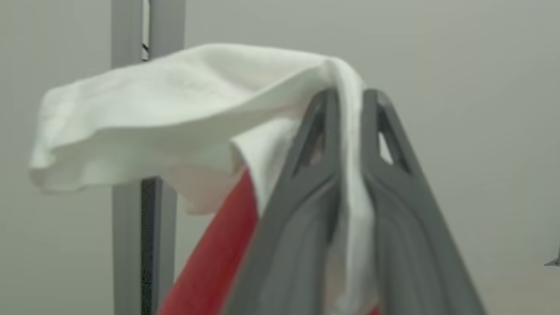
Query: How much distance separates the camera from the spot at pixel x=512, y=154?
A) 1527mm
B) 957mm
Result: B) 957mm
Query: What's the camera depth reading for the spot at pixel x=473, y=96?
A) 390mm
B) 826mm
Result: B) 826mm
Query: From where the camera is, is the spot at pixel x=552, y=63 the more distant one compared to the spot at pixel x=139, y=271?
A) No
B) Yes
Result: B) Yes
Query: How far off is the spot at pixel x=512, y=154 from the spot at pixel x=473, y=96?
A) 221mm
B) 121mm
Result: A) 221mm
